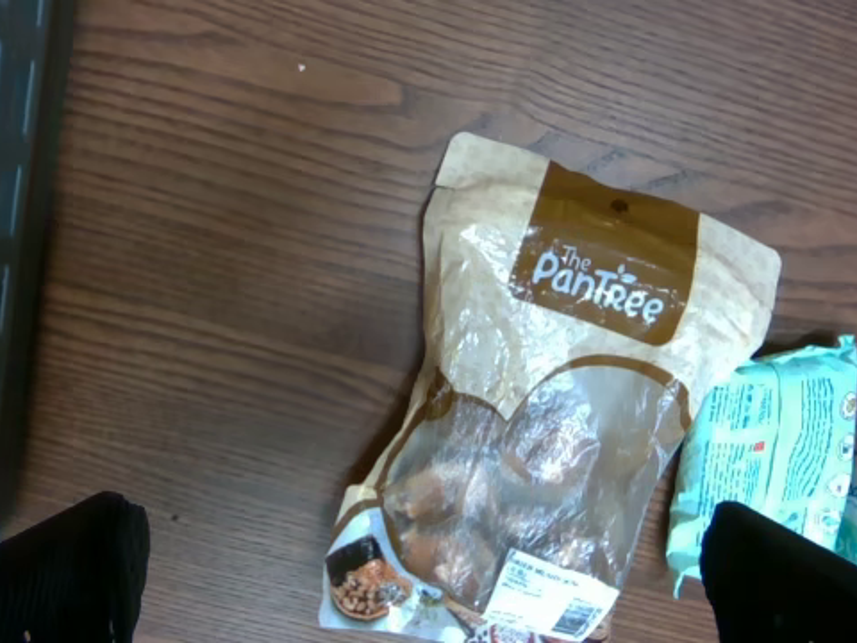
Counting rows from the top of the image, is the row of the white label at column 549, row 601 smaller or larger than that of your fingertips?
The row number is larger for the white label at column 549, row 601.
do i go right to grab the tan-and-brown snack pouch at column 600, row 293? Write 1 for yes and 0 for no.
1
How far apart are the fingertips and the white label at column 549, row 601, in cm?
The fingertips are 18.5 centimetres from the white label at column 549, row 601.
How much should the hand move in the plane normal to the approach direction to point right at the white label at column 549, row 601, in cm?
The in-plane displacement from the gripper axis to the white label at column 549, row 601 amounts to 5.7 centimetres right and 14.5 centimetres down.
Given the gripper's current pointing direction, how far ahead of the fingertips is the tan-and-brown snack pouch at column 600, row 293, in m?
The tan-and-brown snack pouch at column 600, row 293: 0.144 metres.
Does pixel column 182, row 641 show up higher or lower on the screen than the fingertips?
In the image, pixel column 182, row 641 appears lower than the fingertips.
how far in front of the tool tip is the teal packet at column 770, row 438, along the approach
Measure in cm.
13.5 centimetres or so.
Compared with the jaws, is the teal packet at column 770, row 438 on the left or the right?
It's right for the teal packet at column 770, row 438.
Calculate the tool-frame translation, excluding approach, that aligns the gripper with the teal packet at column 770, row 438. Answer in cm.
Aligning the claw with the teal packet at column 770, row 438 in the end effector's frame takes 15.6 centimetres right and 8.5 centimetres down.
